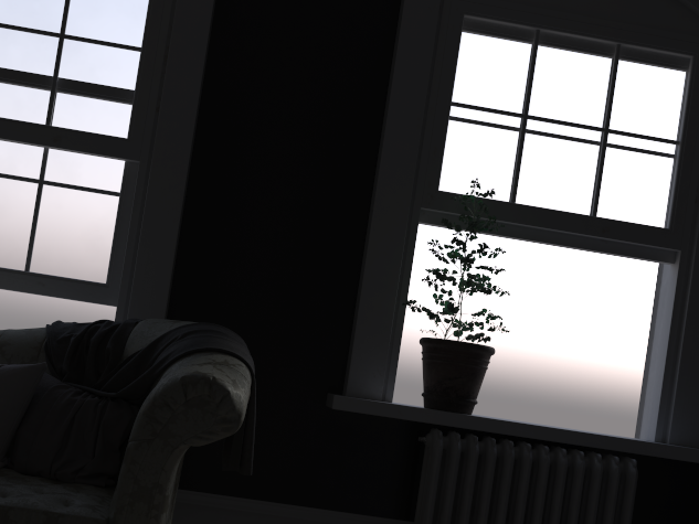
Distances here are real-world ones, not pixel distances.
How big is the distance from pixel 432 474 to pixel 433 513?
184 mm

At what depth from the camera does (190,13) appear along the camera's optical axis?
4889 mm

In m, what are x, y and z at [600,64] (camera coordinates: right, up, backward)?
(1.28, 1.01, -5.18)

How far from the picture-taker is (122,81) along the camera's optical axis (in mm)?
4868

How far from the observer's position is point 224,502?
4.78 meters

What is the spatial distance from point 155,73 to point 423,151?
4.54 ft

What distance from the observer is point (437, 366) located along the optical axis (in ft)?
15.5

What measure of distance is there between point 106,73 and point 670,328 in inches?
122

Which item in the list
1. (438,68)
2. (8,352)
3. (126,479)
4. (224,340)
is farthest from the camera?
(438,68)

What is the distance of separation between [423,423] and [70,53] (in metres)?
2.54

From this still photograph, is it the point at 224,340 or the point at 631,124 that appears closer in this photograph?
the point at 224,340

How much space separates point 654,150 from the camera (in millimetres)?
5174

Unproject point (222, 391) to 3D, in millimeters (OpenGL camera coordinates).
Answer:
(-417, -424, -3179)

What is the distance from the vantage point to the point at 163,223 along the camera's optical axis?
477 centimetres

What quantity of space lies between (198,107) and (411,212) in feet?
3.87

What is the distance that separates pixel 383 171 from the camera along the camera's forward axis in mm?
4930

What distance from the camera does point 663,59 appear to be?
206 inches

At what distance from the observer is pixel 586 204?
16.7ft

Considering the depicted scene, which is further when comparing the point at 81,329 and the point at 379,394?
the point at 379,394

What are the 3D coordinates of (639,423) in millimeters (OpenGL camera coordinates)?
(1599, -890, -5414)

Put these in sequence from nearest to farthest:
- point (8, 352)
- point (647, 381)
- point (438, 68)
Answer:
point (8, 352) < point (438, 68) < point (647, 381)

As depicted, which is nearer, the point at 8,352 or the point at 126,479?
the point at 126,479

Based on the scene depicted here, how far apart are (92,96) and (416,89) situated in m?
1.60
